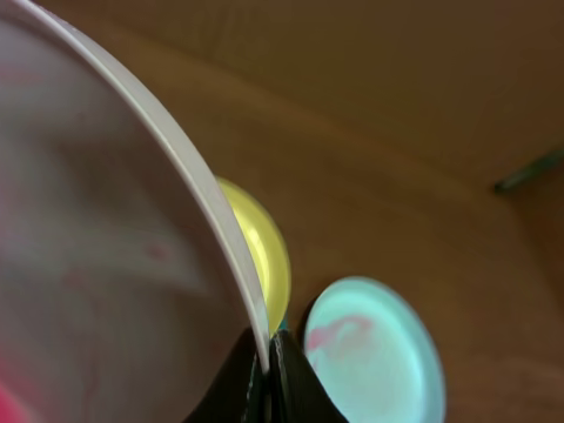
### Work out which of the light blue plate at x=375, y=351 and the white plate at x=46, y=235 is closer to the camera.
white plate

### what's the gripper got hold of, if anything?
The black fingers are at the rim of a large, pale round plate and appear to be gripping it.

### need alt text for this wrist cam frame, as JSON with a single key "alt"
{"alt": "Blurry close-up of a large pale plate at a black gripper, with a yellow plate and a pale blue plate on a brown surface behind it"}

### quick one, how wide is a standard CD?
A standard CD is 120 mm (12 cm) in diameter.

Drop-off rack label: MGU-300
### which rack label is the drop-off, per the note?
The drop-off rack label is MGU-300.

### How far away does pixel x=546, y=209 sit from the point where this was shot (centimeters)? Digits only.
74.7

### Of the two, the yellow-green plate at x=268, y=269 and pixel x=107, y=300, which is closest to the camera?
pixel x=107, y=300

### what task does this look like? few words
Picking up or moving plates

